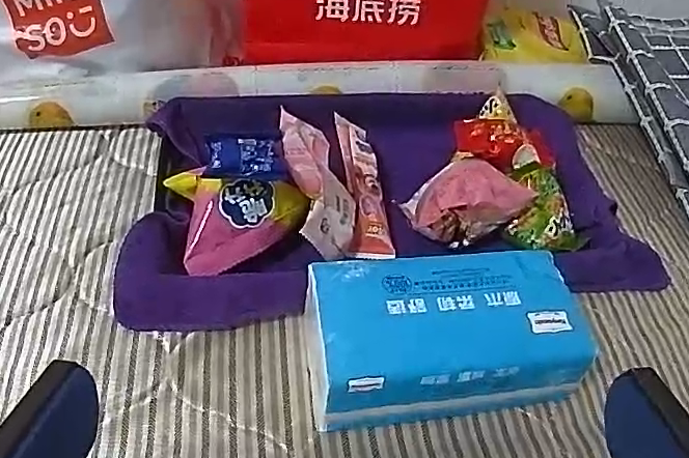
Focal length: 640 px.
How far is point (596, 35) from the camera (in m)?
0.668
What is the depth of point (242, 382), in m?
0.369
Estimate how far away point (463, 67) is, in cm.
58.1
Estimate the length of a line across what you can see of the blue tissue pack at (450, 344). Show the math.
True size ≈ 9.4 cm
Edges: (442, 256), (458, 414)
Size in the image = √((458 − 442)² + (414 − 256)²) = 159 px
